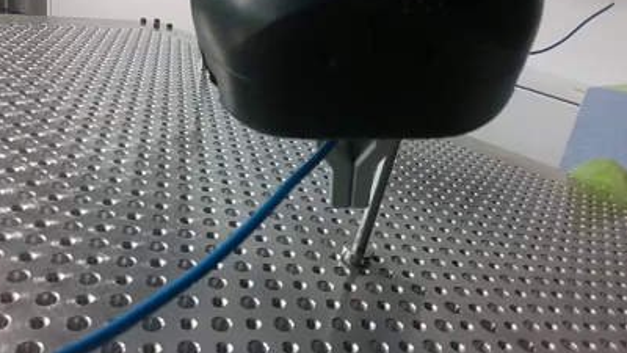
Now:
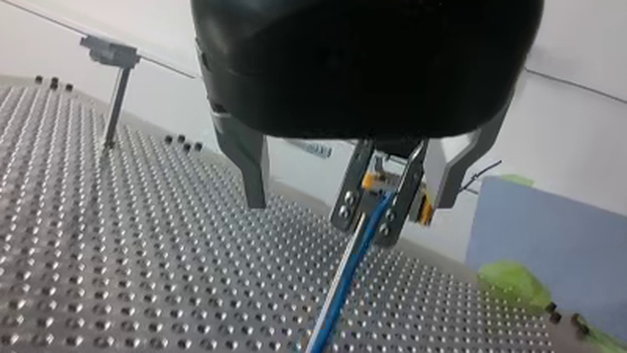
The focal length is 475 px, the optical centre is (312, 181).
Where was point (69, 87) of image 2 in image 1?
[170, 26]
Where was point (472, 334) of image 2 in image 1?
[550, 220]
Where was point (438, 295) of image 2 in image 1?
[516, 193]
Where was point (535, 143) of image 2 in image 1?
out of view
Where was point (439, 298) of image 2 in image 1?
[517, 196]
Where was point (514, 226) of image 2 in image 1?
[619, 134]
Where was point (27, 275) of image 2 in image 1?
[145, 157]
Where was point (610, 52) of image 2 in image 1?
out of view
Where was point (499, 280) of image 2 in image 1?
[590, 179]
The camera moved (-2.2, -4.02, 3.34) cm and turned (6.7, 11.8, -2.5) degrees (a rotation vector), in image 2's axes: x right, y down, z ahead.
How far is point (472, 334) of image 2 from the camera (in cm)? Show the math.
Match in image 1: (550, 220)
Lens distortion: small
With the camera's turn undone = (550, 220) rotated by (-6.7, -11.8, 2.5) degrees = (438, 280)
Disparity in y = 280 - 334 = -54 px
Pixels from centre = 280 - 181 = 99 px
Depth = (focal length × move down - pixels from centre × move ahead) / disparity = (475 × (-4.02) - 99 × 3.34) / (-54) = (-1909.5 - 330.66) / (-54) = -2240.16 / (-54) = 41.5 cm
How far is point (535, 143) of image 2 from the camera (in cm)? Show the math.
Match in image 1: out of view, so can't triangulate
Depth ≈ 116.8 cm
